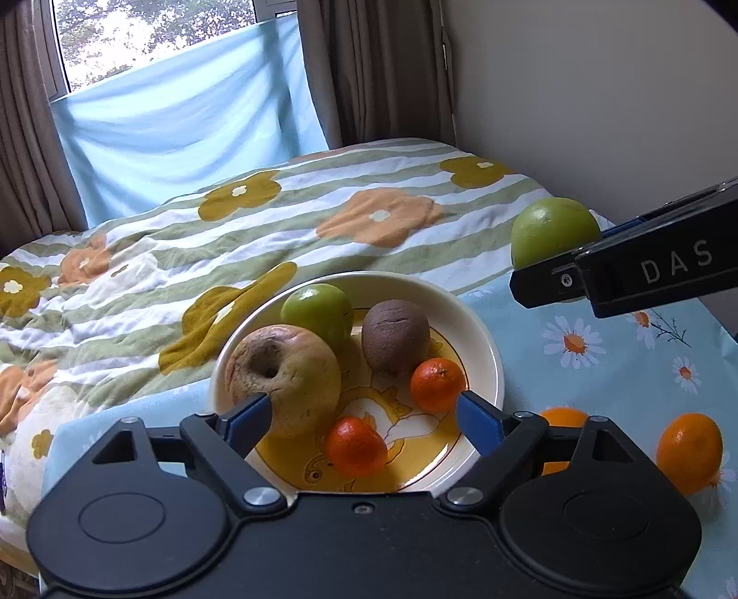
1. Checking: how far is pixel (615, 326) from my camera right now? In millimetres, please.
260
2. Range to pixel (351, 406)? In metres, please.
0.236
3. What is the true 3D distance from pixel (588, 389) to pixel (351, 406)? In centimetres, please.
18.4
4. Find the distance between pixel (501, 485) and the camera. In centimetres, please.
6.4
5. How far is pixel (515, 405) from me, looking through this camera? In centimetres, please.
22.6
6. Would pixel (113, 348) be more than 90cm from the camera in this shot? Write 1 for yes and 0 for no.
0
